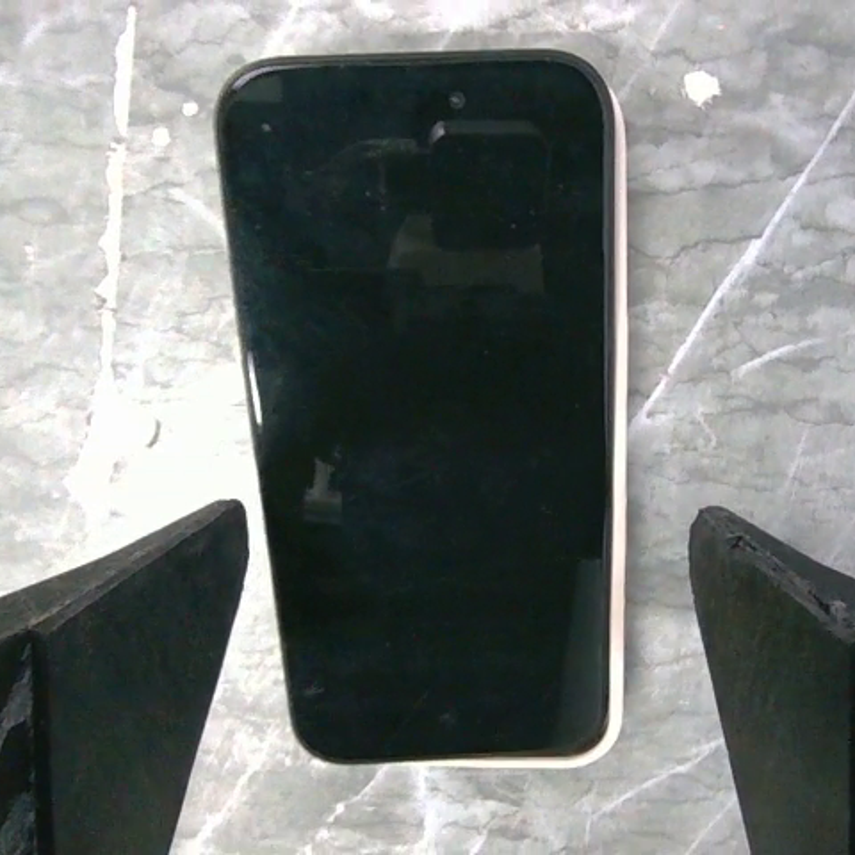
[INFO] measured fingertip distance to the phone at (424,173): 2.6 in
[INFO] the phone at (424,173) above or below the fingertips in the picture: above
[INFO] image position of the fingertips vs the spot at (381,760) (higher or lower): higher
